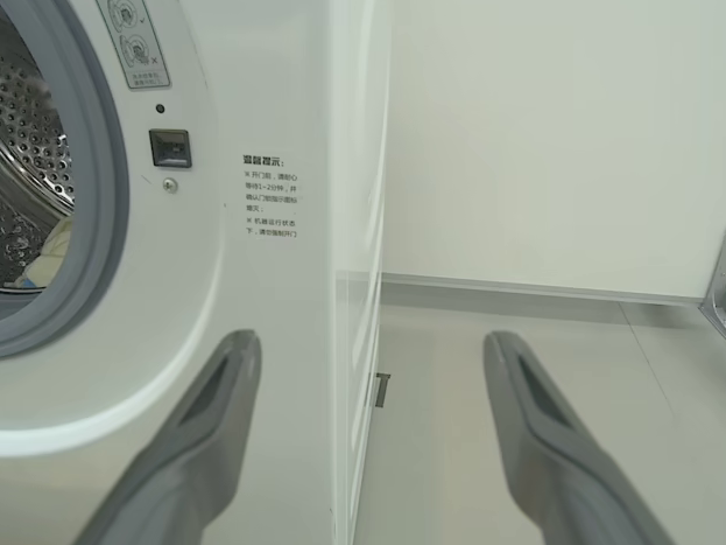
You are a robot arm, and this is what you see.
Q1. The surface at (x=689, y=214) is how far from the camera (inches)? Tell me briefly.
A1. Around 36.5 inches.

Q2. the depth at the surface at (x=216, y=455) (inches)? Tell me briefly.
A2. Roughly 3.1 inches from the viewpoint.

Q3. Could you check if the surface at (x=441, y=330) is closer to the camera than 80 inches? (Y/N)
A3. Y

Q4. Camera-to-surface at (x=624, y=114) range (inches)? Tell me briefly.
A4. I'd say 34.6 inches.

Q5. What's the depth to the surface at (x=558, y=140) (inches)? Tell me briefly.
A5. Depth: 35.4 inches.

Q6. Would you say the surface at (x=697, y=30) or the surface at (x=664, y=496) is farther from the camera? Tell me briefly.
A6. The surface at (x=697, y=30), by depth.

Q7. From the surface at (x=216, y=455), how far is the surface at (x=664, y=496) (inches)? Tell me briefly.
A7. Roughly 29.4 inches in a straight line.

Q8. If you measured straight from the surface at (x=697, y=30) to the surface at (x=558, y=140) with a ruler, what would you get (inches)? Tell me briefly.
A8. About 8.6 inches.

